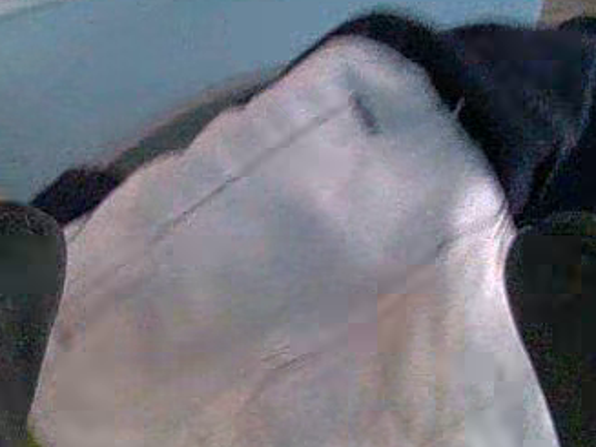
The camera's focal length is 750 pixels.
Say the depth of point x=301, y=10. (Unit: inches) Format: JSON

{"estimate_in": 16.8}

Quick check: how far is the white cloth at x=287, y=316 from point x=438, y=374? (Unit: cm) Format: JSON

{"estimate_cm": 3.8}

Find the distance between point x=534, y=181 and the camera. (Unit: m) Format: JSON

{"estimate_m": 0.197}

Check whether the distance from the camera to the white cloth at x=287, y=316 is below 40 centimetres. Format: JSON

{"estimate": true}

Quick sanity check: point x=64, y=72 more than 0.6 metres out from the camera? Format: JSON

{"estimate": false}

